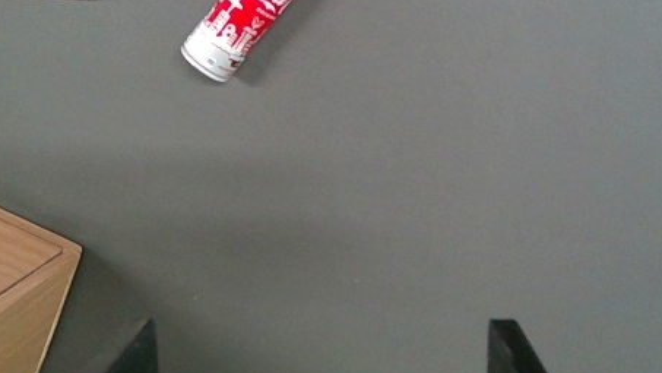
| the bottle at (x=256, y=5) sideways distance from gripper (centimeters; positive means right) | -7.4 |
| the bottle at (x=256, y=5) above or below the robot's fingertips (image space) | above |
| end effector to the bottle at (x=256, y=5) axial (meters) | 0.349 |
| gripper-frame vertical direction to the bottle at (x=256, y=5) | up |
